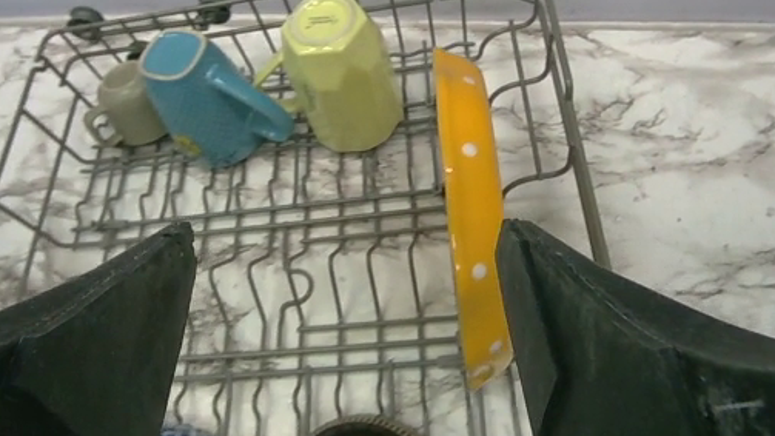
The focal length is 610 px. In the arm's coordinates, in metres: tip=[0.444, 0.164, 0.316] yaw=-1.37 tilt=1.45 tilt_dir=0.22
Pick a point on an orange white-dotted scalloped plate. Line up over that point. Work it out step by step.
Orange white-dotted scalloped plate: pixel (472, 184)
Spot straight below the gripper: (452, 431)
Error right in the picture ≈ 0.031 m
Error up in the picture ≈ 0.073 m
Picture right, in the arm's axes = (cos(yaw), sin(yaw)) = (cos(-1.37), sin(-1.37)) = (0.199, -0.980)
Picture up, in the arm's axes = (-sin(yaw), cos(yaw)) = (0.980, 0.199)
Move = error right × picture right + error up × picture up = 0.031 × (0.199, -0.980) + 0.073 × (0.980, 0.199) = (0.078, -0.016) m
Target = tip + move = (0.444, 0.164) + (0.078, -0.016) = (0.522, 0.148) m
Length of the move = √(0.078² + (-0.016)²) = 0.080 m
Lined up before moving (within 0.02 m)? 0.080 ≥ 0.02, so no
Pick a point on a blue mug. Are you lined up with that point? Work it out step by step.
Blue mug: pixel (219, 119)
Spot straight below the gripper: (452, 431)
Error right in the picture ≈ -0.159 m
Error up in the picture ≈ 0.223 m
Picture right, in the arm's axes = (cos(yaw), sin(yaw)) = (cos(-1.37), sin(-1.37)) = (0.199, -0.980)
Picture up, in the arm's axes = (-sin(yaw), cos(yaw)) = (0.980, 0.199)
Move = error right × picture right + error up × picture up = -0.159 × (0.199, -0.980) + 0.223 × (0.980, 0.199) = (0.187, 0.200) m
Target = tip + move = (0.444, 0.164) + (0.187, 0.200) = (0.631, 0.364) m
Length of the move = √(0.187² + 0.200²) = 0.274 m
Lined up (within 0.02 m)? 0.274 ≥ 0.02, so no
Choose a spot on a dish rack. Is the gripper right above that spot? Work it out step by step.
Dish rack: pixel (322, 319)
Spot straight below the gripper: (452, 431)
Error right in the picture ≈ -0.089 m
Error up in the picture ≈ 0.079 m
Picture right, in the arm's axes = (cos(yaw), sin(yaw)) = (cos(-1.37), sin(-1.37)) = (0.199, -0.980)
Picture up, in the arm's axes = (-sin(yaw), cos(yaw)) = (0.980, 0.199)
Move = error right × picture right + error up × picture up = -0.089 × (0.199, -0.980) + 0.079 × (0.980, 0.199) = (0.060, 0.103) m
Target = tip + move = (0.444, 0.164) + (0.060, 0.103) = (0.504, 0.267) m
Length of the move = √(0.060² + 0.103²) = 0.119 m
Lined up (within 0.02 m)? 0.119 ≥ 0.02, so no
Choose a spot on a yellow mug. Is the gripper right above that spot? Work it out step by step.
Yellow mug: pixel (332, 54)
Spot straight below the gripper: (452, 431)
Error right in the picture ≈ -0.054 m
Error up in the picture ≈ 0.224 m
Picture right, in the arm's axes = (cos(yaw), sin(yaw)) = (cos(-1.37), sin(-1.37)) = (0.199, -0.980)
Picture up, in the arm's axes = (-sin(yaw), cos(yaw)) = (0.980, 0.199)
Move = error right × picture right + error up × picture up = -0.054 × (0.199, -0.980) + 0.224 × (0.980, 0.199) = (0.209, 0.097) m
Target = tip + move = (0.444, 0.164) + (0.209, 0.097) = (0.653, 0.261) m
Length of the move = √(0.209² + 0.097²) = 0.230 m
Lined up (within 0.02 m)? 0.230 ≥ 0.02, so no
